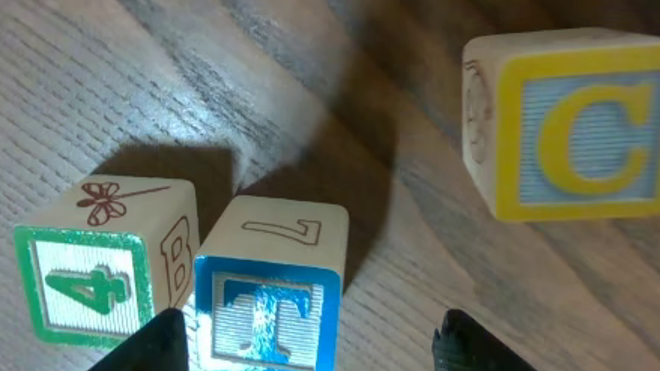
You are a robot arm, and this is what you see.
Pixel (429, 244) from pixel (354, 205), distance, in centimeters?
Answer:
It comes to 2.2 cm.
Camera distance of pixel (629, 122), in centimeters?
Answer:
Depth: 8.1 cm.
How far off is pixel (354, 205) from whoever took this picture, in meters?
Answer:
Maybe 0.124 m.
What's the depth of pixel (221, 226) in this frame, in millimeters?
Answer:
It's 110 mm away.
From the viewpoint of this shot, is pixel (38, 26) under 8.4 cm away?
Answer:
No
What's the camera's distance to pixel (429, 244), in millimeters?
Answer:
Approximately 126 mm.
